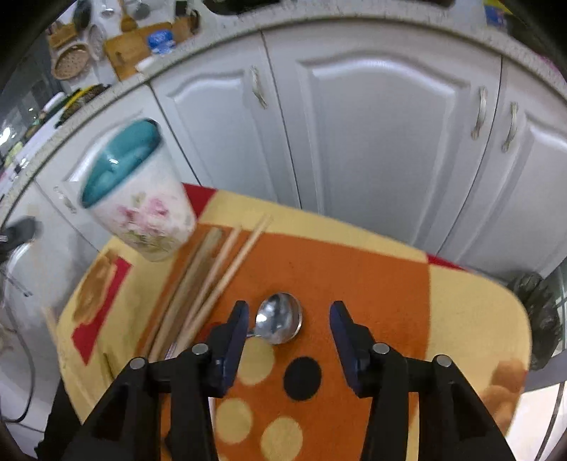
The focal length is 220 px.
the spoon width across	34 mm
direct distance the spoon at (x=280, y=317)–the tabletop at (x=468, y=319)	162 mm
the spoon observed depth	149 mm
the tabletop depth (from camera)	132 mm
